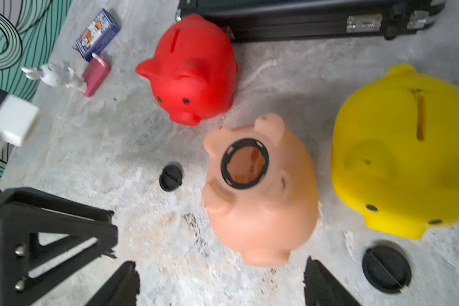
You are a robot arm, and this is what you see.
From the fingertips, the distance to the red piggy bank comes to 7.4 inches.
